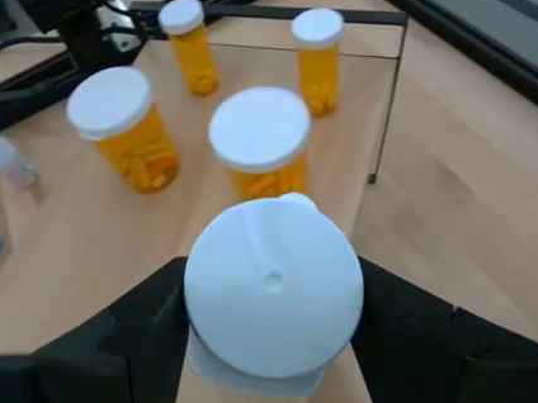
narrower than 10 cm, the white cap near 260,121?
Yes
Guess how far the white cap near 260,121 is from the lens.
About 18.1 cm
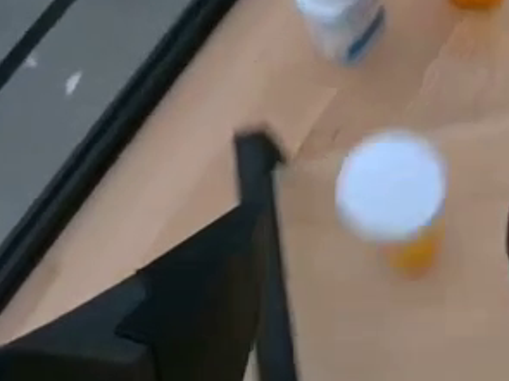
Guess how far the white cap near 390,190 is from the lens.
About 13.4 cm
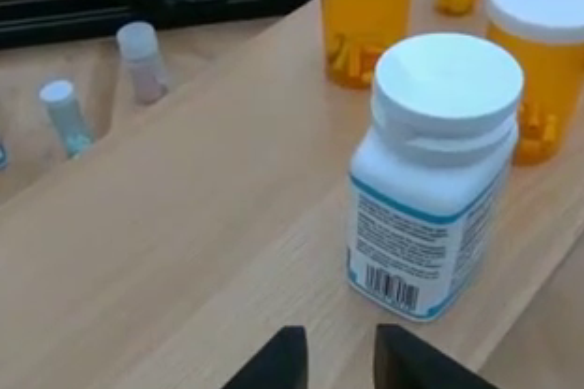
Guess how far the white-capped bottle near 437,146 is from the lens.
About 15.6 cm
